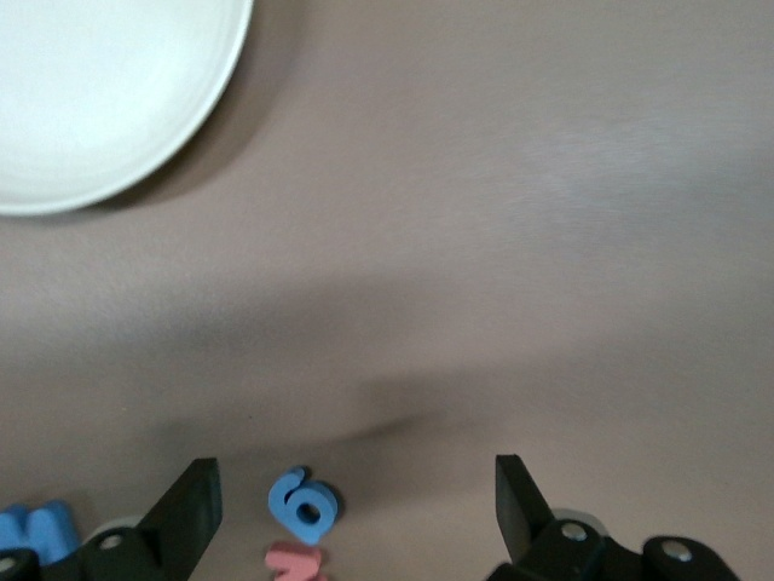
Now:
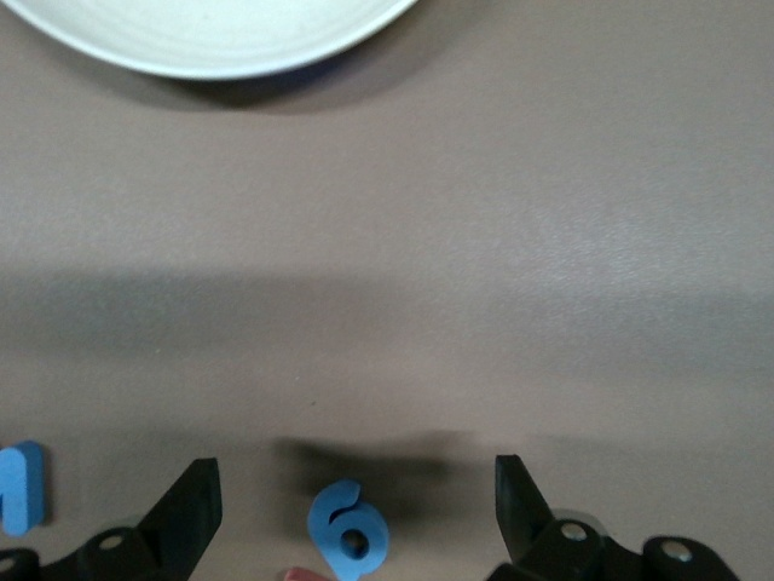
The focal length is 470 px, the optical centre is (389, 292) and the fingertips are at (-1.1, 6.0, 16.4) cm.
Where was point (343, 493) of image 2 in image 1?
[291, 478]
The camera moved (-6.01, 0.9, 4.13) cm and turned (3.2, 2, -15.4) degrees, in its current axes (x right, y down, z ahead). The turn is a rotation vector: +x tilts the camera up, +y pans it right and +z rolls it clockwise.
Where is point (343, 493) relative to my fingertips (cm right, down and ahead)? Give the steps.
Same point in image 1: (291, 478)
Lens distortion: small
Without the rotation = (291, 478) rotated by (-3.2, -2, 15.4) degrees = (220, 474)
Parallax in x = 220 − 343 = -123 px
Pixels from centre = 220 − 389 = -169 px
Depth = (focal length × move right − pixels from centre × move ahead) / parallax = (470 × (-6.01) − (-169) × 4.13) / (-123) = (-2824.7 − (-697.97)) / (-123) = -2126.73 / (-123) = 17.3 cm
Right of the camera = (x − centre x) × depth / focal length = (343 − 389) × 17.3 / 470 = -1.7 cm
Down from the camera = (y − centre y) × depth / focal length = (493 − 292) × 17.3 / 470 = 7.4 cm
Offset = (right, down, depth) − fingertips = (-1.7, 7.4, 17.3) − (-1.1, 6.0, 16.4) = (-0.6, 1.4, 0.9) cm
Between the fingers? maybe
